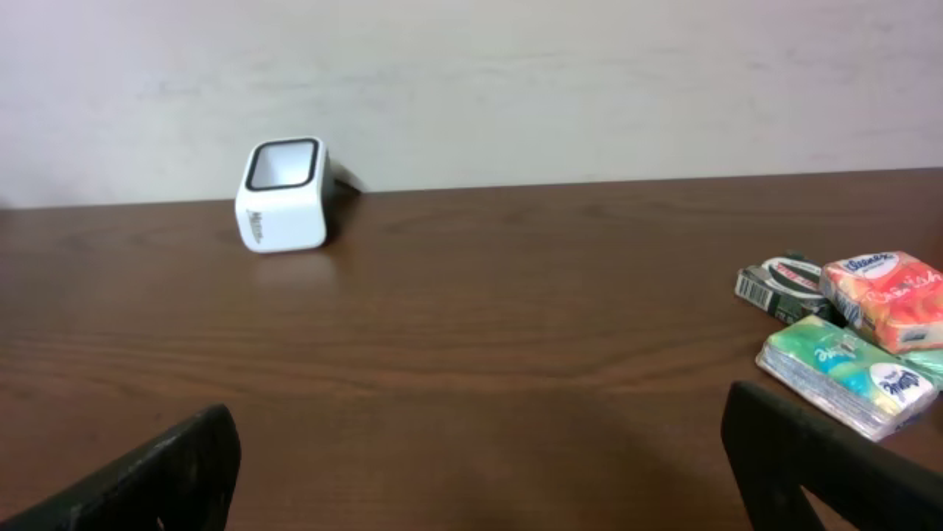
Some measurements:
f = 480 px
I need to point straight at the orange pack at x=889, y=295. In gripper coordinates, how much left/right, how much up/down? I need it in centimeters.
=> It's 27 cm right and 7 cm down.
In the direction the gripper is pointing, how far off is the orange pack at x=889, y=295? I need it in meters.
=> 0.19 m ahead.
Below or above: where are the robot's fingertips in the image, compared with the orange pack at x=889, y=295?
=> The robot's fingertips appear below the orange pack at x=889, y=295 in the image.
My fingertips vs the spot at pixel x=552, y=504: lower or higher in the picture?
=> The fingertips are higher in the picture.
